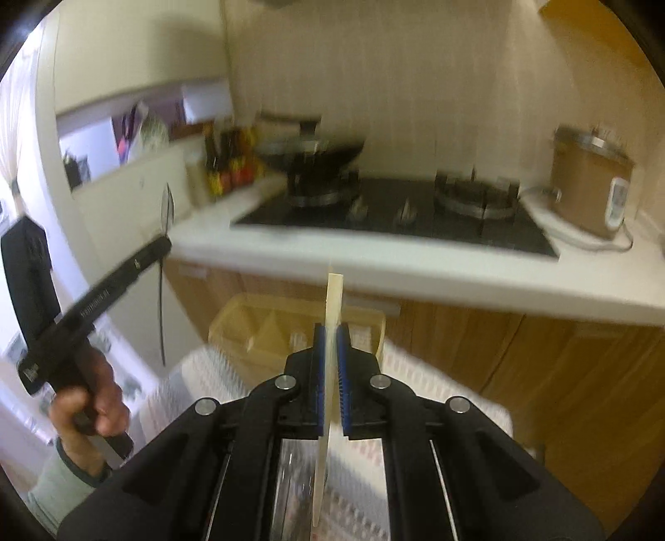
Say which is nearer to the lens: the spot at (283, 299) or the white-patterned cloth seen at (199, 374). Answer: the white-patterned cloth seen at (199, 374)
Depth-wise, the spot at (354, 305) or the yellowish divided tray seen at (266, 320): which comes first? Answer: the yellowish divided tray seen at (266, 320)
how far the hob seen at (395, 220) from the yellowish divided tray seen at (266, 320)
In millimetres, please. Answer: approx. 324 mm
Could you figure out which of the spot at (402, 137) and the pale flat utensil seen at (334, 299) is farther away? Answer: the spot at (402, 137)
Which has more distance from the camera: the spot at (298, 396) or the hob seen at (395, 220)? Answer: the hob seen at (395, 220)
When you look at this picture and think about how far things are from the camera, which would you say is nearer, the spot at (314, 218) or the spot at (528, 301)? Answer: the spot at (528, 301)
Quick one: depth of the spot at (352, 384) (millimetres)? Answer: approx. 81 mm
